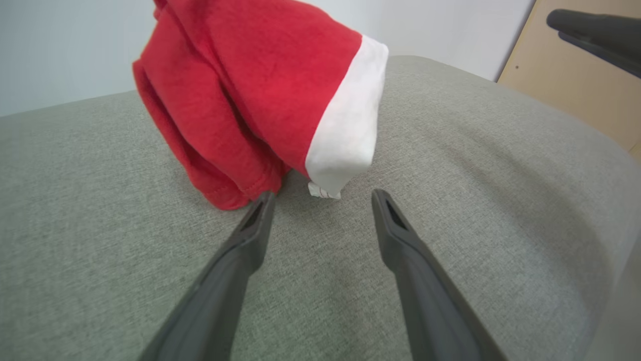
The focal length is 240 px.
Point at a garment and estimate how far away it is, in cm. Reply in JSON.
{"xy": [261, 78], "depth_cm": 11.1}
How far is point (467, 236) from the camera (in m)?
0.167
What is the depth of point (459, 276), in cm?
14.7
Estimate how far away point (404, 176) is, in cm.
20.0
